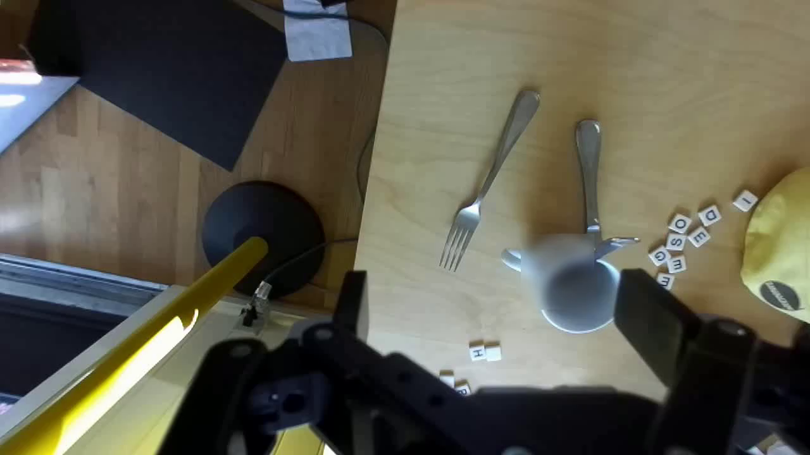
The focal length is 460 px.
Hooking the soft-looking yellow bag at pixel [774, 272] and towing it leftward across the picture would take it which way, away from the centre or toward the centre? toward the centre
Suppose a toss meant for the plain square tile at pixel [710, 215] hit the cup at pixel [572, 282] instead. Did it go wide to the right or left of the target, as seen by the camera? left
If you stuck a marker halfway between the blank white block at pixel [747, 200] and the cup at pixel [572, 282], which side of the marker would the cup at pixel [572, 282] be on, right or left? left
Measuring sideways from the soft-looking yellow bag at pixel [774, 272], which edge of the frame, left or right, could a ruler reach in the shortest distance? right
